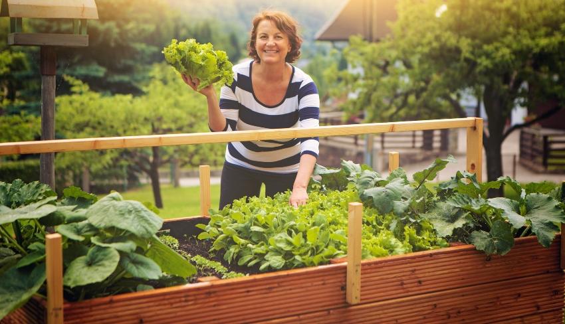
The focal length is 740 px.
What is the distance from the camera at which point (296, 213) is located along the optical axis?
3840 millimetres

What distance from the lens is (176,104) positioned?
616 inches

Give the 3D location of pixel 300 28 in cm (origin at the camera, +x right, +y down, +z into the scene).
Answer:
(11, -83, 457)

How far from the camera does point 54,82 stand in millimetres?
6648

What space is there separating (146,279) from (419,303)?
1296 millimetres

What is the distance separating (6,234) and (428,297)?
196 centimetres

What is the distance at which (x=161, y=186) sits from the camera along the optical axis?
21.5m

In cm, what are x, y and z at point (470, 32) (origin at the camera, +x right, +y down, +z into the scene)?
(335, -231, 1317)

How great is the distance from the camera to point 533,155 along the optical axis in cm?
2011

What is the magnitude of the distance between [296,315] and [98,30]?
17.2 metres

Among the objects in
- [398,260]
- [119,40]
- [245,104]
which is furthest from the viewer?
[119,40]

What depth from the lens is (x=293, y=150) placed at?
478cm

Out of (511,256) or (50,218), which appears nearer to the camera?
(50,218)

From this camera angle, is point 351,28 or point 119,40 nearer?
point 119,40

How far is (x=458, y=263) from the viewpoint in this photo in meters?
3.60

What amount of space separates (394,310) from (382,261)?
0.87 ft

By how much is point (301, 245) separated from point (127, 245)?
0.90 meters

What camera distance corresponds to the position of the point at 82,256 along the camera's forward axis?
9.77 feet

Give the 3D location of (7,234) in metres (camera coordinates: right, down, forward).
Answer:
(-1.20, 0.32, 3.25)

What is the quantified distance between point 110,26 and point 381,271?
56.4ft

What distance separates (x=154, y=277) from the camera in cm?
289

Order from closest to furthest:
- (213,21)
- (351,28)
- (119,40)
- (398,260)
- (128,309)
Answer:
(128,309), (398,260), (119,40), (351,28), (213,21)

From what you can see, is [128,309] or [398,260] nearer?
[128,309]
